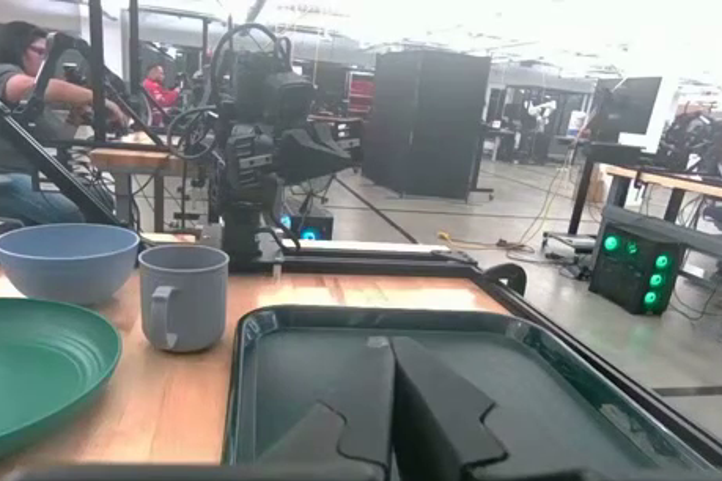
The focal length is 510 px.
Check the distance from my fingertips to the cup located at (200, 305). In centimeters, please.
~40 cm
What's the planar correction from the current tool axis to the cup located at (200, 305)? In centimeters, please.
14 cm left, 14 cm down
